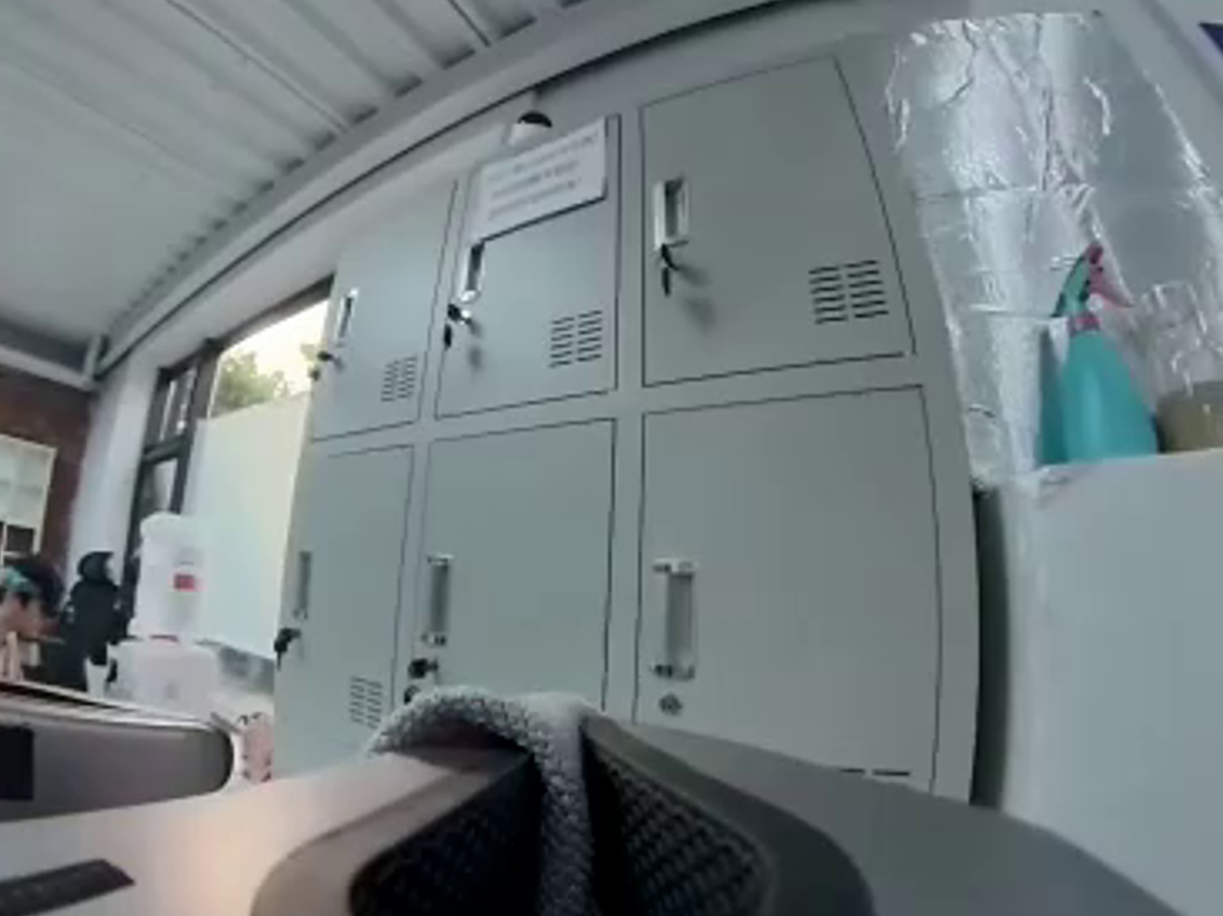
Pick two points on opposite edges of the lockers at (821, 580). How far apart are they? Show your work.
Physical span ≈ 24.8 cm
Opposite edges: (646, 580), (930, 580)
Span in pixels = 930 − 646 = 284 px
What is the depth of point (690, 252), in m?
0.535
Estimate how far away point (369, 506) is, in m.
0.668
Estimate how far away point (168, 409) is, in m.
3.092
